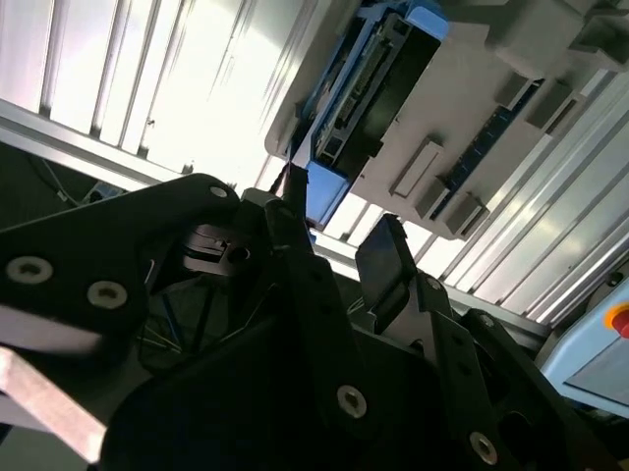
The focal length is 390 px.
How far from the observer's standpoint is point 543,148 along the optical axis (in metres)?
0.340

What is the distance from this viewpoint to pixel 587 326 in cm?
40.0

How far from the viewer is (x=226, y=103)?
0.315m

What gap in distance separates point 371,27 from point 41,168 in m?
1.334

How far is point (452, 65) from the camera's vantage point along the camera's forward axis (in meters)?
0.295

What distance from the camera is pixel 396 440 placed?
0.230 ft

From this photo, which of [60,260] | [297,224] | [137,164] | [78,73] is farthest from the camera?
[137,164]

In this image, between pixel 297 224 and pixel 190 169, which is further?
pixel 190 169

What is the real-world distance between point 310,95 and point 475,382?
263 millimetres

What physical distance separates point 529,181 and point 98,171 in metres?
0.387

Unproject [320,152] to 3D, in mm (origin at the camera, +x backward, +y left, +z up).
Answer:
(-177, -4, 36)

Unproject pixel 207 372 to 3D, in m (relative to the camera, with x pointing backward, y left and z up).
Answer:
(-0.068, 0.018, -0.025)

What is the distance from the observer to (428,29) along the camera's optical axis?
5.66 inches

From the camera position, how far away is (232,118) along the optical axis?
1.054ft

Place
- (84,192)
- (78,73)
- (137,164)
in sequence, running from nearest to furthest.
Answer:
(78,73) → (137,164) → (84,192)

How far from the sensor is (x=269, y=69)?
302 mm

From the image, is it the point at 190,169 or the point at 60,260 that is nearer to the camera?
the point at 60,260

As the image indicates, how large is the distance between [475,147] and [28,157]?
132.8 centimetres

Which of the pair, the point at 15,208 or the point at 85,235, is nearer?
the point at 85,235

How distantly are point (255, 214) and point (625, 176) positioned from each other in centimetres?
39.2

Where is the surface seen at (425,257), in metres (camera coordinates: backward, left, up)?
(-0.398, -0.114, -0.026)

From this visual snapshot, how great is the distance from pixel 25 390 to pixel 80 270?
0.021 m

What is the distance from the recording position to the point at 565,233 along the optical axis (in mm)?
388
